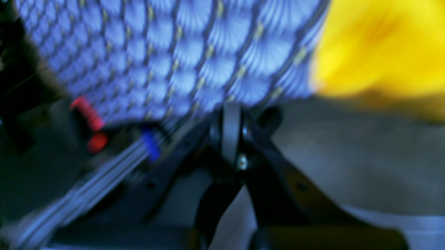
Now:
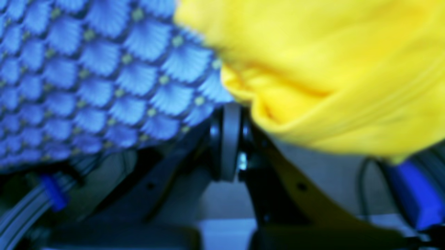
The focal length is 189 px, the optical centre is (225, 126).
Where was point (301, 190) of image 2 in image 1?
on the gripper
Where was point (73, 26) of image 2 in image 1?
out of view
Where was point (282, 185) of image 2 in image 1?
on the gripper
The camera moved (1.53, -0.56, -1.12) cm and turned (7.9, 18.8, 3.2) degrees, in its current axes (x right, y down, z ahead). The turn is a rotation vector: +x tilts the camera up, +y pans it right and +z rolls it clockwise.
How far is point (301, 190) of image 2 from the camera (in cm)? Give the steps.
Same point in image 1: it moves with the camera, so can't triangulate
Depth ≈ 6.4 cm
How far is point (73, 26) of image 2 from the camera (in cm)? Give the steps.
Same point in image 1: out of view, so can't triangulate
Depth ≈ 12.4 cm
